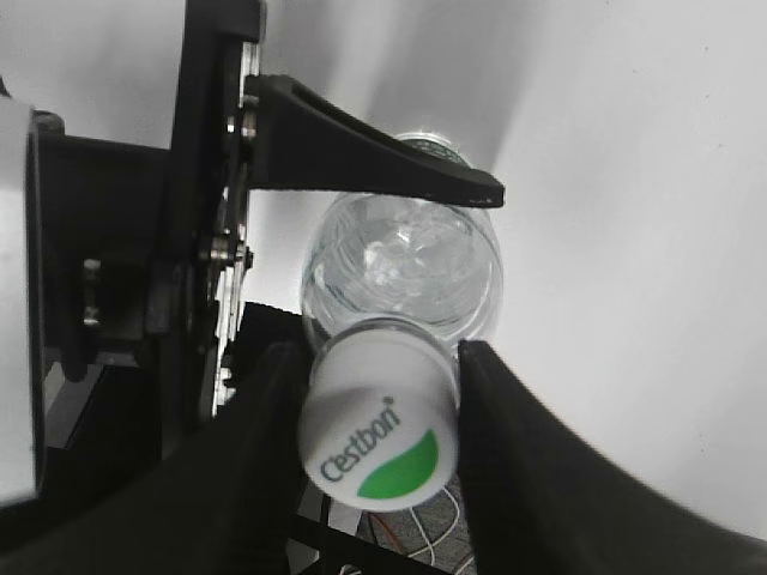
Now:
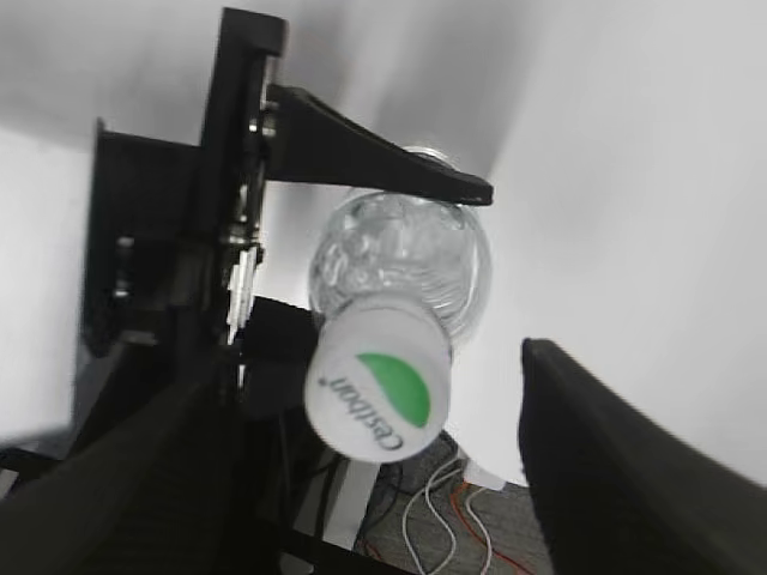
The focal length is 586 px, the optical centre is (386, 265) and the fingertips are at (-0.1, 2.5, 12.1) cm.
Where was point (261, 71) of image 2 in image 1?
[237, 60]
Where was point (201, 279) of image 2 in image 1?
[182, 302]
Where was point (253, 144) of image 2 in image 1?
[232, 145]
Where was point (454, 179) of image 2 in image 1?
[461, 180]
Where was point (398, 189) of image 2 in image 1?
[399, 193]
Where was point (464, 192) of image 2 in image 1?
[473, 194]
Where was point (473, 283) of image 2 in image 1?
[485, 295]
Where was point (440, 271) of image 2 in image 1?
[449, 282]
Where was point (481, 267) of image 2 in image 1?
[492, 277]
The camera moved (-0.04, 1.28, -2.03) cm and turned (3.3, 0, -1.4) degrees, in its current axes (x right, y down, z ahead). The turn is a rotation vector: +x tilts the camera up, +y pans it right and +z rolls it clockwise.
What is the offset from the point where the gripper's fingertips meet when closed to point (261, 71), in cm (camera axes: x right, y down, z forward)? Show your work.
Same point in image 1: (237, 60)
Lens distortion: small
Without the rotation = (237, 60) rotated by (-3.3, 0, 1.4) degrees = (244, 94)
Shift in y = 94 − 71 = 23 px
Pixels from centre = 94 − 265 = -171 px
Depth = (focal length × move down − pixels from centre × move ahead) / shift = (586 × 1.28 − (-171) × (-2.03)) / 23 = (750.08 − 347.13) / 23 = 402.95 / 23 = 17.5 cm
Right of the camera = (x − centre x) × depth / focal length = (261 − 386) × 17.5 / 586 = -3.7 cm
Down from the camera = (y − centre y) × depth / focal length = (71 − 265) × 17.5 / 586 = -5.8 cm
Offset = (right, down, depth) − fingertips = (-3.7, -5.8, 17.5) − (-0.1, 2.5, 12.1) = (-3.6, -8.3, 5.4) cm
Between the fingers? no
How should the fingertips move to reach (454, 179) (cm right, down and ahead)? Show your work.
Same point in image 1: (461, 180)
Lens distortion: small
Without the rotation = (461, 180) rotated by (-3.3, 0, 1.4) degrees = (462, 216)
Shift in y = 216 − 179 = 37 px
Pixels from centre = 216 − 265 = -49 px
Depth = (focal length × move down − pixels from centre × move ahead) / shift = (586 × 1.28 − (-49) × (-2.03)) / 37 = (750.08 − 99.47) / 37 = 650.61 / 37 = 17.6 cm
Right of the camera = (x − centre x) × depth / focal length = (454 − 386) × 17.6 / 586 = 2.0 cm
Down from the camera = (y − centre y) × depth / focal length = (179 − 265) × 17.6 / 586 = -2.6 cm
Offset = (right, down, depth) − fingertips = (2.0, -2.6, 17.6) − (-0.1, 2.5, 12.1) = (2.1, -5.1, 5.5) cm
Between the fingers? no
